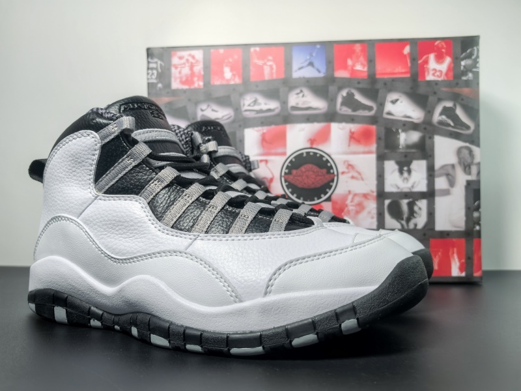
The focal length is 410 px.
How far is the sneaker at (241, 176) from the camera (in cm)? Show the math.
Opposite edges: (171, 124), (430, 277)
True size parallel to the image plane ≈ 28.2 cm
Size in pixels = sqrt((430 - 171)^2 + (277 - 124)^2) = 301 px
Distance from the camera = focal length * true size / size in pixels = 410 * 28.2 / 301 = 38.4 cm
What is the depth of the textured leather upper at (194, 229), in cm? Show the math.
Opposite edges: (42, 198), (428, 282)
True size parallel to the image plane ≈ 28.3 cm
Size in pixels = sqrt((428 - 42)^2 + (282 - 198)^2) = 395 px
Distance from the camera = focal length * true size / size in pixels = 410 * 28.3 / 395 = 29.4 cm
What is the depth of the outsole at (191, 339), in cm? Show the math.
Opposite edges: (35, 313), (426, 282)
True size parallel to the image plane ≈ 27.9 cm
Size in pixels = sqrt((426 - 35)^2 + (313 - 282)^2) = 392 px
Distance from the camera = focal length * true size / size in pixels = 410 * 27.9 / 392 = 29.2 cm
